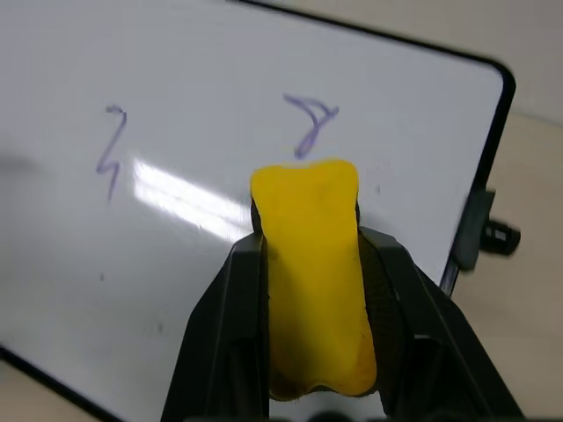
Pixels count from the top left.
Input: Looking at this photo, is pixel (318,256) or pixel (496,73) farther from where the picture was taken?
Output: pixel (496,73)
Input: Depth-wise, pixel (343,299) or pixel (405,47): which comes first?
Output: pixel (343,299)
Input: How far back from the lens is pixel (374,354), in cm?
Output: 8.5 centimeters
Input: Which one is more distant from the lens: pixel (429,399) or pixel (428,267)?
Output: pixel (428,267)
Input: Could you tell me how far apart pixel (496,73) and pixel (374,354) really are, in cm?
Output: 13.4 centimeters
